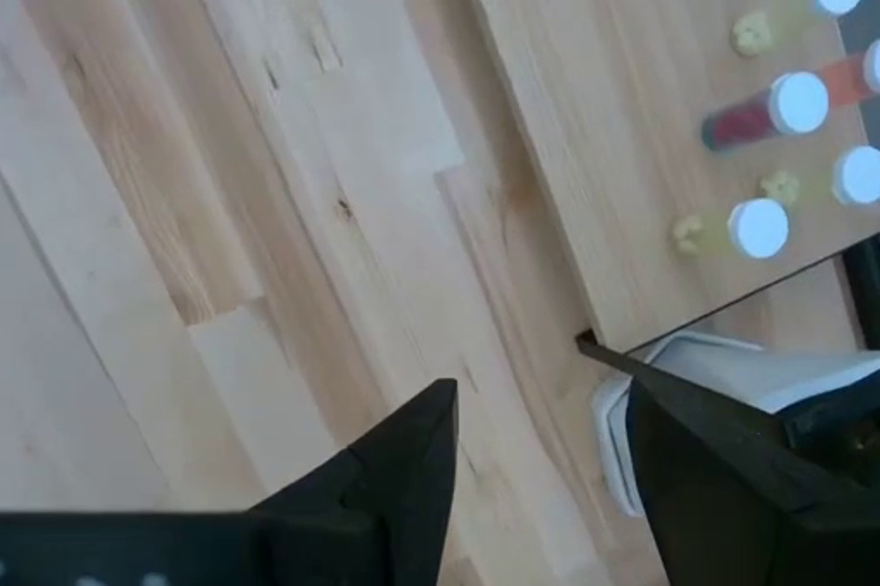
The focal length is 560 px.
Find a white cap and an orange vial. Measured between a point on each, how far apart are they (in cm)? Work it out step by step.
White cap: at (757, 219), depth ≈ 24.8 cm
Orange vial: at (875, 73), depth ≈ 25.4 cm
Offset across the image ≈ 9.1 cm
Depth offset = 25.4 − 24.8 = 0.6 cm
Total distance = √(offset across the image² + depth offset²) = √(9.1² + 0.6²) = 9.1 cm
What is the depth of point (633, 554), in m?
0.37
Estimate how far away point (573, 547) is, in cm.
35.8
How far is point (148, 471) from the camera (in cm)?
29.5
